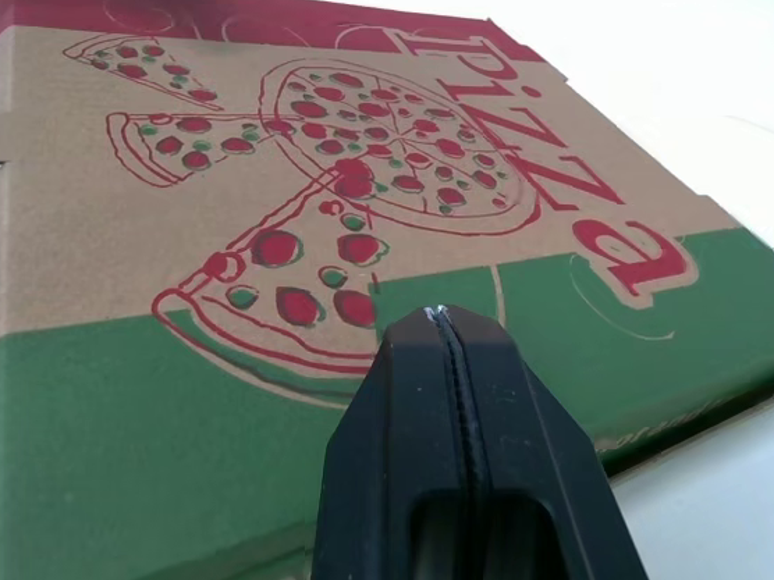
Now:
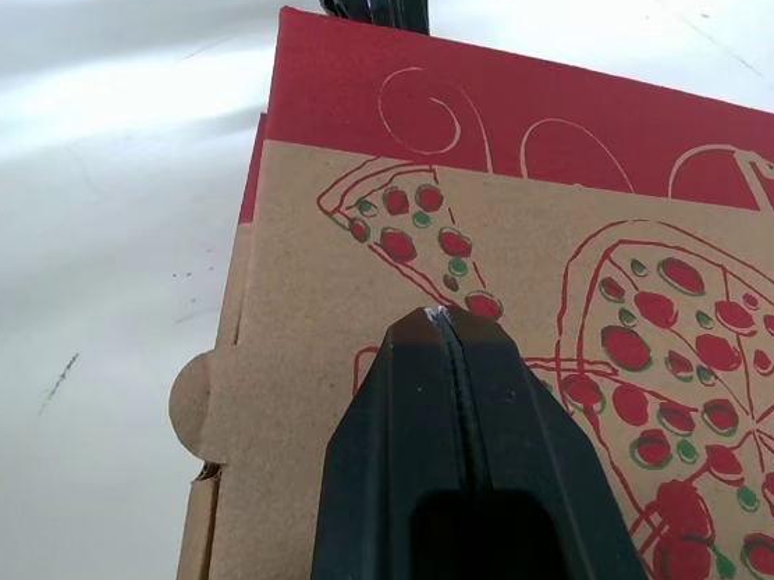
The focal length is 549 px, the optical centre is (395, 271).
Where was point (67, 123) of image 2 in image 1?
out of view
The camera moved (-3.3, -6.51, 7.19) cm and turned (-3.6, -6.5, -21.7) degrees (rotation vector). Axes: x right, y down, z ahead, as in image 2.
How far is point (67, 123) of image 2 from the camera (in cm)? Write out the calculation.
Same point in image 1: out of view, so can't triangulate
Depth by eye: about 25.7 cm
